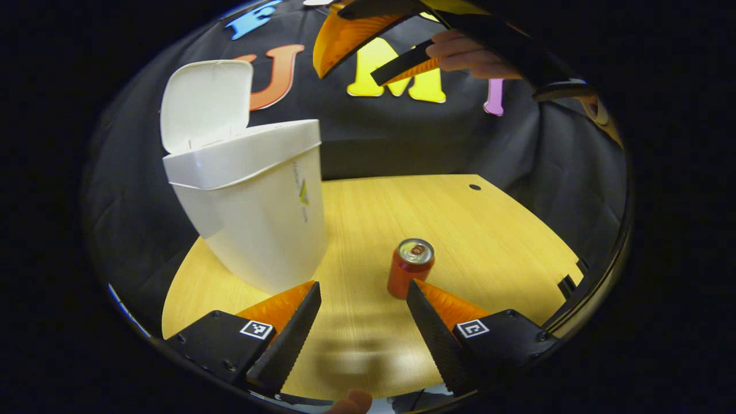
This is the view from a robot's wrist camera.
Between the pop can located at (410, 267) and the lid-up bin located at (259, 202), the more distant from the lens is the pop can.
Comparing how far the point at (482, 122) and the point at (384, 226) are from the camera, the farther is the point at (482, 122).
From where the picture was taken, the point at (296, 138) is about 183 mm away.
The camera sees the point at (273, 261) at a depth of 195 mm.
The camera's distance to the point at (492, 157) is greater than its distance to the point at (387, 347) by 477 mm.
The point at (302, 179) is at a depth of 219 mm.
